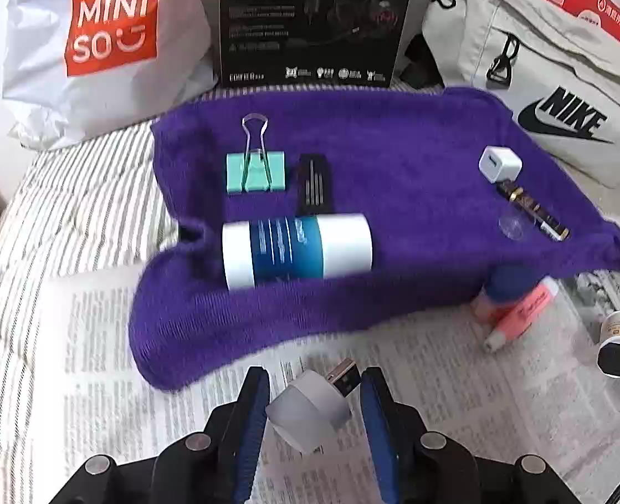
Can you tell if the purple towel seen at 403,171 is more than 660 mm away from the camera? Reply YES or NO.
NO
Checking: how far is the spot at 359,185 from my camera right now? In mm, please. Roughly is fine.
Depth: 251 mm.
Between the green binder clip seen at 256,170 and the newspaper seen at 97,349, which is nearer the lens?
the newspaper
Which one is more in the foreground, the Nike bag seen at 551,88 or the small white USB night light seen at 311,407?
The closer one is the small white USB night light.
